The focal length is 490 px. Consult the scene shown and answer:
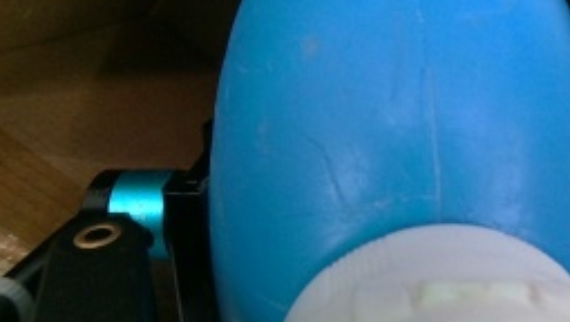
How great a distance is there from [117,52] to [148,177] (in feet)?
0.320

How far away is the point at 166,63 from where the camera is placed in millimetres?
195

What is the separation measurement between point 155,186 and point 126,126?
6.1 cm

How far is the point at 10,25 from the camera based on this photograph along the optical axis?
11.6 centimetres

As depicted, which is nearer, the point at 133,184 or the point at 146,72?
the point at 133,184

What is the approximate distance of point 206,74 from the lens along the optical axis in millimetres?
216

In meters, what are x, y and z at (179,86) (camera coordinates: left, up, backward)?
(0.039, 0.029, -0.189)

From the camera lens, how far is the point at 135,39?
0.191m

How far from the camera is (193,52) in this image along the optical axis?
226 mm

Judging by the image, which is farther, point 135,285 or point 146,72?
point 146,72

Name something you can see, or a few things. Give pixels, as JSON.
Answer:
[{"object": "blue bottle", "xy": [407, 90]}]

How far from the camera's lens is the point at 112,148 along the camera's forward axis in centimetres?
12.8

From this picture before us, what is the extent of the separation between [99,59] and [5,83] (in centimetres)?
4.4

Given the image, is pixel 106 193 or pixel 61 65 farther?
pixel 61 65

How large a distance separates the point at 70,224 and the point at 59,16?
0.251 feet

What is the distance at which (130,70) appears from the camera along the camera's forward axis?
167mm

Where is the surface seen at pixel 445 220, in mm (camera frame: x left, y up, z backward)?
(-22, -8, -64)

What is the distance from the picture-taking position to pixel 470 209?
2.50 inches
